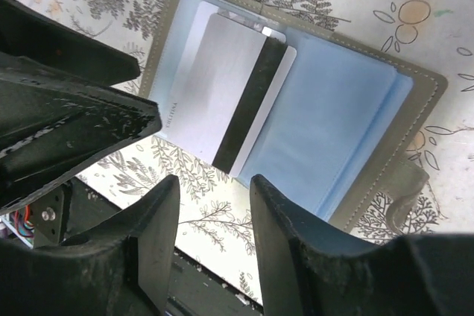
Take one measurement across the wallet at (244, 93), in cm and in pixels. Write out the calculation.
True size: about 17.0 cm
Edges: (150, 55), (406, 158)
Apparent size = sqrt((406 - 150)^2 + (158 - 55)^2) = 276 px
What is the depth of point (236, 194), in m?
0.217
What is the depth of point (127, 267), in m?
0.063
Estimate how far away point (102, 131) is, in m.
0.144
